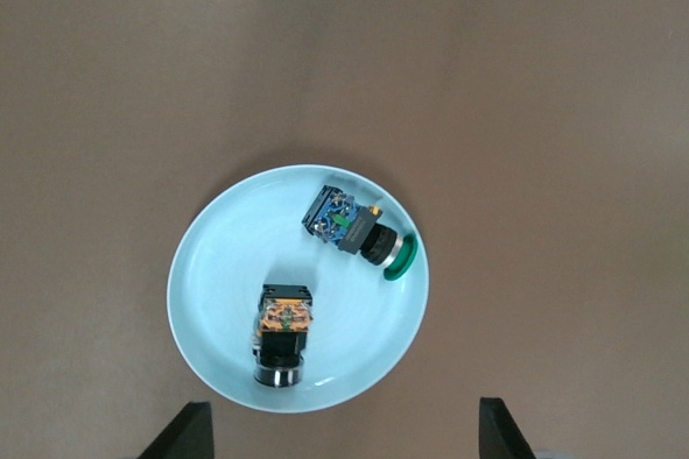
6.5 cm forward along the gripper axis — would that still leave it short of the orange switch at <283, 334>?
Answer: yes
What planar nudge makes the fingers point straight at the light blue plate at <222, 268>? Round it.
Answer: left 10 cm, up 3 cm
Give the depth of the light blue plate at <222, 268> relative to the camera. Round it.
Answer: 31 cm
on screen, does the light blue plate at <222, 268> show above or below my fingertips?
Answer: above
